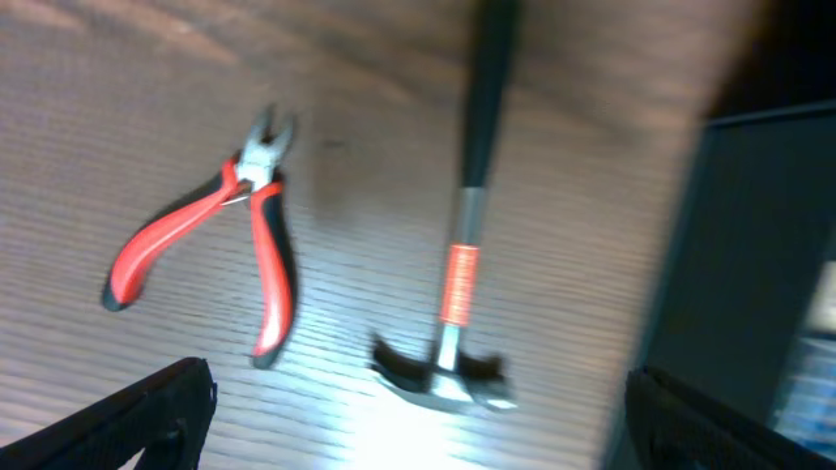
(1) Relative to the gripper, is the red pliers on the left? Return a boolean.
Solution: true
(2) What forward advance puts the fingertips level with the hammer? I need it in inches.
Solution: 2.8 inches
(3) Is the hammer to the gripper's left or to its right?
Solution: right
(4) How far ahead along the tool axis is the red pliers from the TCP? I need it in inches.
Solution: 3.7 inches
